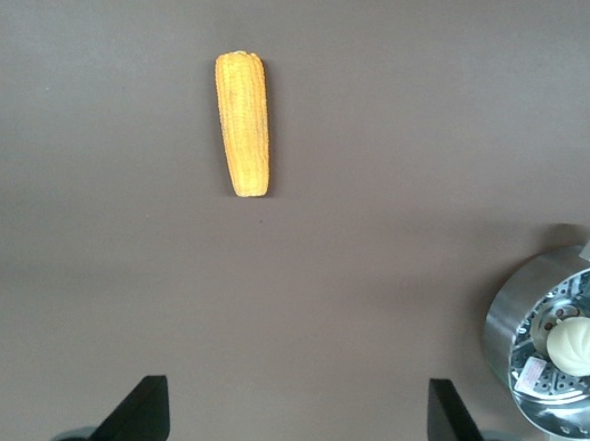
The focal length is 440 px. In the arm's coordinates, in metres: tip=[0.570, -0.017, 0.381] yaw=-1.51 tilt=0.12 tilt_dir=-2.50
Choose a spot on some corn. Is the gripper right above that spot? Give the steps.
Corn: pixel (239, 70)
Spot straight below the gripper: (299, 211)
Error right in the picture ≈ -0.058 m
Error up in the picture ≈ 0.158 m
Picture right, in the arm's axes = (cos(yaw), sin(yaw)) = (cos(-1.51), sin(-1.51)) = (0.061, -0.998)
Picture up, in the arm's axes = (-sin(yaw), cos(yaw)) = (0.998, 0.061)
Move = error right × picture right + error up × picture up = -0.058 × (0.061, -0.998) + 0.158 × (0.998, 0.061) = (0.154, 0.068) m
Goal = tip + move = (0.570, -0.017) + (0.154, 0.068) = (0.724, 0.051) m
Length of the move = √(0.154² + 0.068²) = 0.168 m
Lined up (within 0.02 m)? 0.168 ≥ 0.02, so no
